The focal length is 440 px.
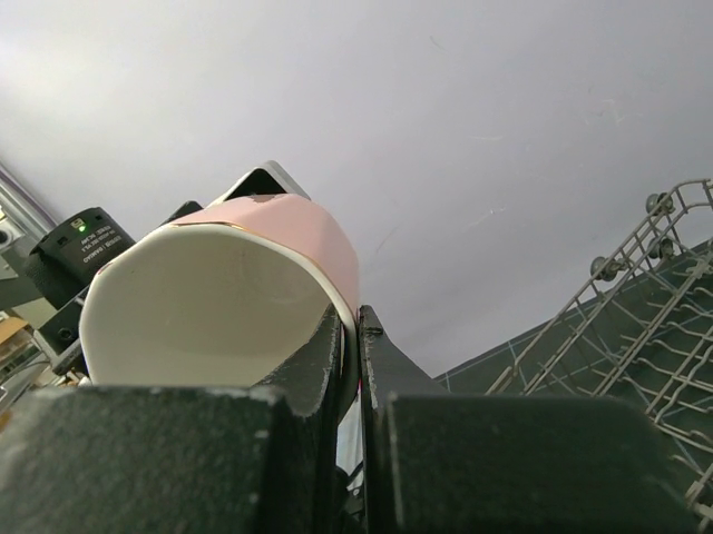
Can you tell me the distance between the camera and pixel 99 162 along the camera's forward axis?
673mm

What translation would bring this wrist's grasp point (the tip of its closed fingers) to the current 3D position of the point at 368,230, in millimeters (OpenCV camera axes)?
(18, -72, 517)

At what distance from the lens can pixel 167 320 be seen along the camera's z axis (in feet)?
0.540

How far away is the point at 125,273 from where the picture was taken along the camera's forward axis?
0.141 metres

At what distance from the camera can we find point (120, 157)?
66.6 centimetres

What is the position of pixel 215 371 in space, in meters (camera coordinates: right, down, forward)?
(-0.058, 0.043, 0.177)

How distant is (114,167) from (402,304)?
1.647 ft

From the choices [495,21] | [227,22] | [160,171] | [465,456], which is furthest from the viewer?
[160,171]

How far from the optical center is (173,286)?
0.164m

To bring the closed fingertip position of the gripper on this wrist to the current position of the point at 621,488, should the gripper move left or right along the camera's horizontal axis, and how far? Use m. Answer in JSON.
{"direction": "right", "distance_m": 0.021}

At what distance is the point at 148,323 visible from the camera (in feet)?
0.516

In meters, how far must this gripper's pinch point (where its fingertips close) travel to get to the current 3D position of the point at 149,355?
0.074

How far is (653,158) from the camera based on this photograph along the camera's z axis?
1.905 ft

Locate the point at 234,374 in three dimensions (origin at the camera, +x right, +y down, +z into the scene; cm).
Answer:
(-5.1, 4.5, 18.1)

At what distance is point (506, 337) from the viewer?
2.330 feet

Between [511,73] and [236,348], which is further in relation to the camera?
[511,73]

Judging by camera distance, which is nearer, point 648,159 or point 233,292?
point 233,292

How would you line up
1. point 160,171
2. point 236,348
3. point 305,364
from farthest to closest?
point 160,171
point 236,348
point 305,364

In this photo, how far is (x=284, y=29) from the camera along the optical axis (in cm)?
57.2

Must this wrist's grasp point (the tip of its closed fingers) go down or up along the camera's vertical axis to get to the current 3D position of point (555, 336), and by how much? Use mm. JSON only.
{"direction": "down", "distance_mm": 79}

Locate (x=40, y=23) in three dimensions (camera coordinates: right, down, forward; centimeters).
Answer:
(-44.5, -34.0, 60.6)

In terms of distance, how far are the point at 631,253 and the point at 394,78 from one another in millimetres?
368

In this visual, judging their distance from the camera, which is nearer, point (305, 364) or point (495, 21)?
point (305, 364)

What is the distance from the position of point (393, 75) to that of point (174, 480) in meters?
0.613

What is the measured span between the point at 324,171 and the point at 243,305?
475 mm

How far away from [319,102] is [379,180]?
0.448ft

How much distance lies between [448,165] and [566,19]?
0.223m
